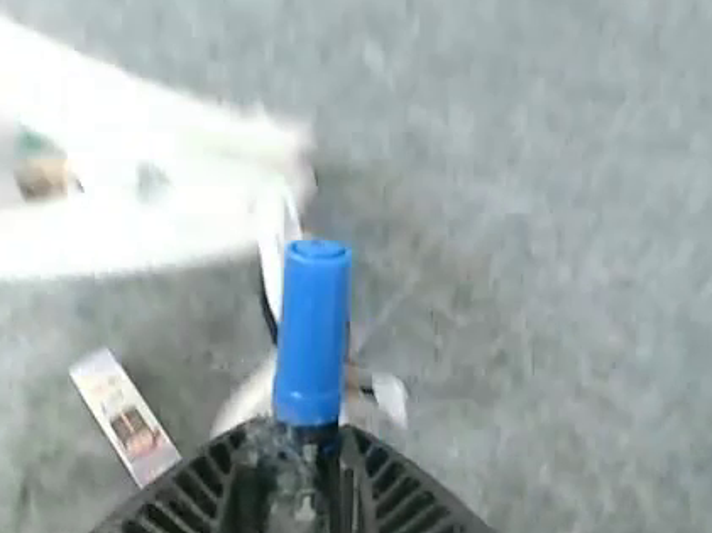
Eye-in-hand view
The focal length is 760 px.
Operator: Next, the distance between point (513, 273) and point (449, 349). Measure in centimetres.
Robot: Roughly 5.3 centimetres.
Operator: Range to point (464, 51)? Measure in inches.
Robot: Roughly 17.2 inches.
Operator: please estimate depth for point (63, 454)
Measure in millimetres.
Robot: Roughly 290 millimetres.
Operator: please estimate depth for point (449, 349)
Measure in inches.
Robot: Roughly 12.9 inches.
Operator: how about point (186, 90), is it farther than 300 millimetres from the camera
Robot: Yes.
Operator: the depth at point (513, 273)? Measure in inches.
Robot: Roughly 13.9 inches.
